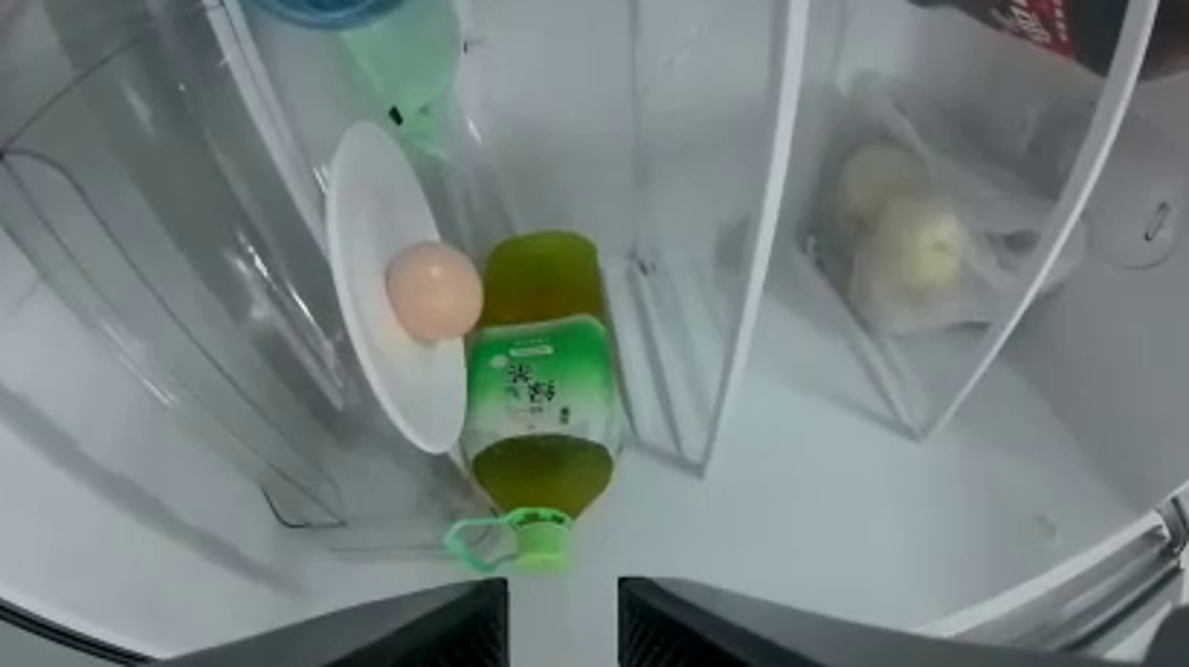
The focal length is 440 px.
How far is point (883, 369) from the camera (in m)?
0.366
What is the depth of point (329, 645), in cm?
6.1
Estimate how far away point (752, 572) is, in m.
0.283
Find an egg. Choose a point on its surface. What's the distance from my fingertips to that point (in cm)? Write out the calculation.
Where the fingertips would meet: pixel (609, 571), depth ≈ 11.0 cm
Egg: pixel (430, 282), depth ≈ 18.1 cm
Ahead = object depth - fingertip depth = 18.1 - 11.0 = 7.1 cm
Right of the fingertips ≈ -7.2 cm
Down from the fingertips ≈ -9.1 cm
Straight-line distance = √(ahead² + right² + down²) = √(7.1² + (-7.2)² + (-9.1)²) = 13.6 cm
